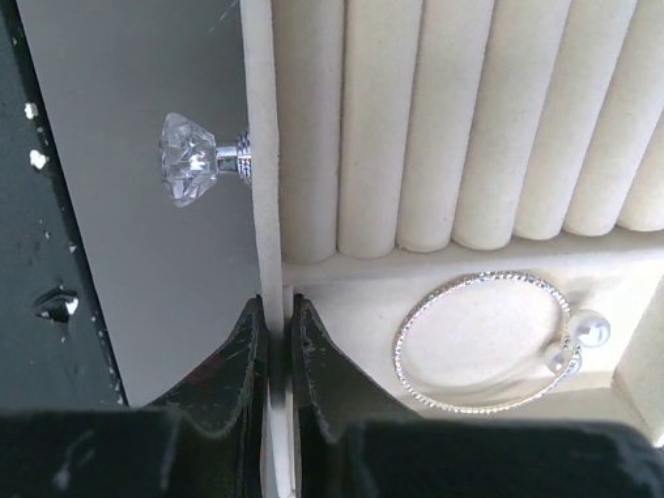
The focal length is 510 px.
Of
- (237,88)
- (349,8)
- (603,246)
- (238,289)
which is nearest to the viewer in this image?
(349,8)

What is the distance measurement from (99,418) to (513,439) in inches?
1.07

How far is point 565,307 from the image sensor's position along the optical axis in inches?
9.20

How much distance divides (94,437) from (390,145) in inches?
5.74

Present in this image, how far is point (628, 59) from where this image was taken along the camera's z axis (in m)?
0.166

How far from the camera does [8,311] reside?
0.198 metres

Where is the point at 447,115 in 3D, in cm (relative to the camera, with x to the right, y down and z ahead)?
(3.7, -4.2, 16.4)

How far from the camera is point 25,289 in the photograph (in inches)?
7.67

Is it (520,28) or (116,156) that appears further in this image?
(116,156)

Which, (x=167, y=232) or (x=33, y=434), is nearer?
(x=33, y=434)

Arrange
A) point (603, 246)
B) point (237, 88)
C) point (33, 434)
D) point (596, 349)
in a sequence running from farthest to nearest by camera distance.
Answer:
point (596, 349), point (603, 246), point (237, 88), point (33, 434)

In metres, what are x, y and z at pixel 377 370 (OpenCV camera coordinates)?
(0.020, 0.055, 0.237)

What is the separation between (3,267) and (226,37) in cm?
12.1

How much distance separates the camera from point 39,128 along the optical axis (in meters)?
0.163

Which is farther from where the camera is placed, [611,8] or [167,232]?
[167,232]

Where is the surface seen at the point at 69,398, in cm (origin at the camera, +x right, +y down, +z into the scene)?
(-12.4, 7.1, 23.4)

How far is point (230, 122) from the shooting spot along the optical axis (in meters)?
0.180

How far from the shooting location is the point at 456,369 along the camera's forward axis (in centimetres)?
24.5

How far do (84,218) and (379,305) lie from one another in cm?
12.2

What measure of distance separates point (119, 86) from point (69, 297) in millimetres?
92

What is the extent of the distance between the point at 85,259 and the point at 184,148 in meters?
0.063

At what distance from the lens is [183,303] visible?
0.223 meters

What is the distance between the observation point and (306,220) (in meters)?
0.174
